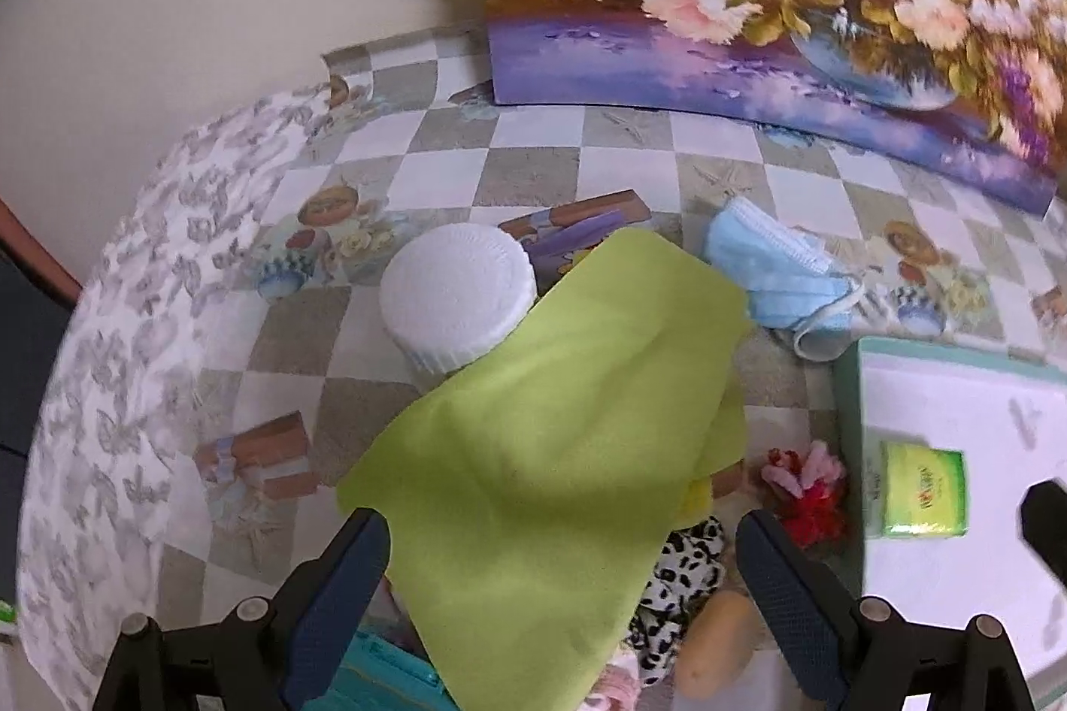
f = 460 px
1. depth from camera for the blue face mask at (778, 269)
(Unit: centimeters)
~22.0 centimeters.
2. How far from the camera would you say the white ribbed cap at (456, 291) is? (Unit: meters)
~0.134 meters.
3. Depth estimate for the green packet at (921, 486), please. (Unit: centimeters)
~16.9 centimeters.
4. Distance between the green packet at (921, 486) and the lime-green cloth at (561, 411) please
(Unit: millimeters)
~183 millimeters.
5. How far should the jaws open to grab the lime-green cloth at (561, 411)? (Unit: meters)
~0.085 meters.
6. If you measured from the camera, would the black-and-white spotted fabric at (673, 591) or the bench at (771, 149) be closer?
The black-and-white spotted fabric.
